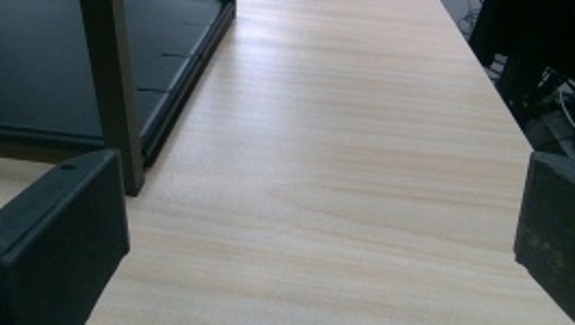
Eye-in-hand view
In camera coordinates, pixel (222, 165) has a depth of 219 mm.
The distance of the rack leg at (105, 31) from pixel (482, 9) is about 1275 mm.
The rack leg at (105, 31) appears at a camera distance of 152 mm.
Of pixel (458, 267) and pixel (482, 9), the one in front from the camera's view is pixel (458, 267).
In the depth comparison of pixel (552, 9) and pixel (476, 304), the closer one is pixel (476, 304).
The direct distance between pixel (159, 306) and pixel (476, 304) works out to 110 mm.
